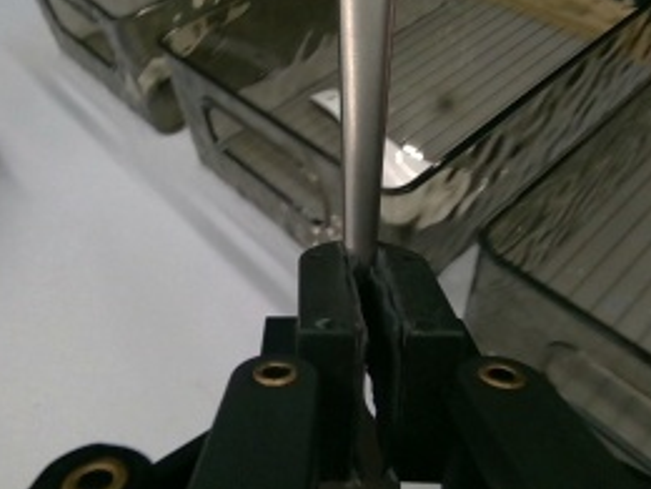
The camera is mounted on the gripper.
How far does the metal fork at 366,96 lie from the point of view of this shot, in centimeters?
8.5 cm
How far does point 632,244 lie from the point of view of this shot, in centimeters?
25.2 cm
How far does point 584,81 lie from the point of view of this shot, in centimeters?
23.4 cm
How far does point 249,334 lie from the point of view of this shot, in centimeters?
23.7 cm
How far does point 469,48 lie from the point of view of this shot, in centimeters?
35.5 cm
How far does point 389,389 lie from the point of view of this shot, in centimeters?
7.8 cm
